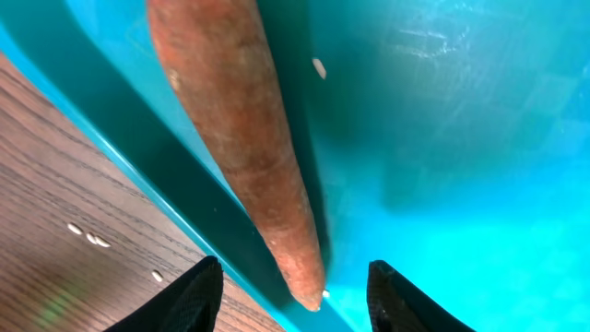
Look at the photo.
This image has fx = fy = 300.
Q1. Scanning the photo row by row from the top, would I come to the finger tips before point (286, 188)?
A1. No.

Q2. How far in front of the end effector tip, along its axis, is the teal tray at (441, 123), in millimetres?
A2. Approximately 25 mm.

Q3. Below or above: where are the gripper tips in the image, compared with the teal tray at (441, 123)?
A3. Below.

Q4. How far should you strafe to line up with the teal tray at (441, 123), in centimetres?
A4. Right 4.9 cm.

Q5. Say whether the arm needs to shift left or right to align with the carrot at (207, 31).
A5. Left.

